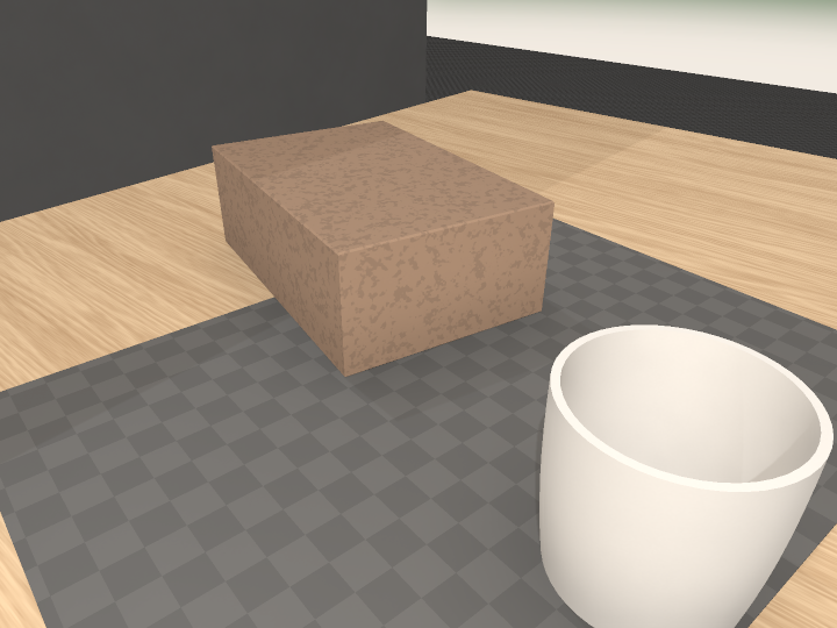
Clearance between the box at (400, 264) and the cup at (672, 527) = 3.9 in
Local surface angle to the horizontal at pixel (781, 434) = 89 degrees
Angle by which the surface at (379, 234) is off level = 0 degrees
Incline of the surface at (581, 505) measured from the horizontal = 88 degrees
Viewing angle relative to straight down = 59 degrees
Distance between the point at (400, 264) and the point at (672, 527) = 6.2 in
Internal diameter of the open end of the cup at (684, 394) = 2.6 in
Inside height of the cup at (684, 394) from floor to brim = 2.5 in
